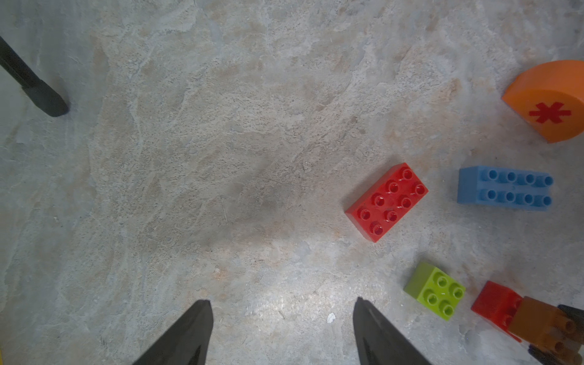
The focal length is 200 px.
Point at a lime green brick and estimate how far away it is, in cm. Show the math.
Position in the image: (435, 289)
Opposite edges: (424, 305), (446, 274)
Size in the image = √((446 - 424)² + (305 - 274)²) = 38 px
Real size ≈ 3.0 cm
Depth = focal length · real size / size in the image = 200 · 3.0 / 38 = 15.8 cm
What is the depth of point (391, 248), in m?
0.189
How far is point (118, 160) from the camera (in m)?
0.185
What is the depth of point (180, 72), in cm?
18.9
